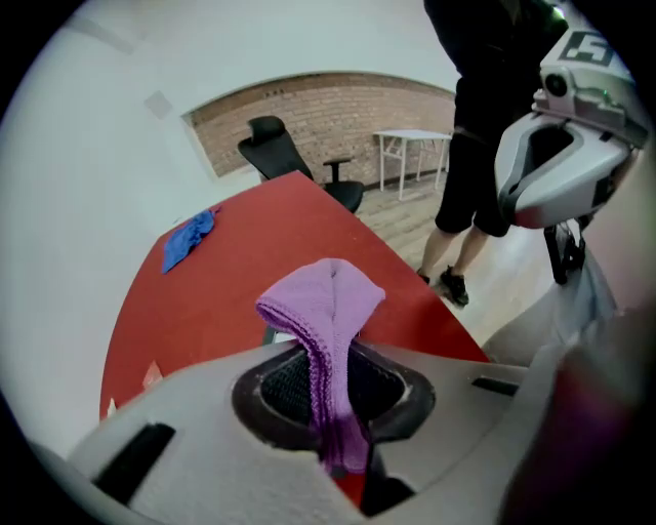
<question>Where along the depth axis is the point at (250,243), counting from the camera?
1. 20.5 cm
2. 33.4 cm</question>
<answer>2</answer>
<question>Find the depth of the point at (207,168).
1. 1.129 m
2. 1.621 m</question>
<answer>1</answer>
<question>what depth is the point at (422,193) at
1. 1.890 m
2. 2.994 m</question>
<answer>1</answer>
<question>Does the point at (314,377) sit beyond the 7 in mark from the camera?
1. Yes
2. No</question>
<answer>2</answer>
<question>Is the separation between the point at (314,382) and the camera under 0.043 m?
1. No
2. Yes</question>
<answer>1</answer>
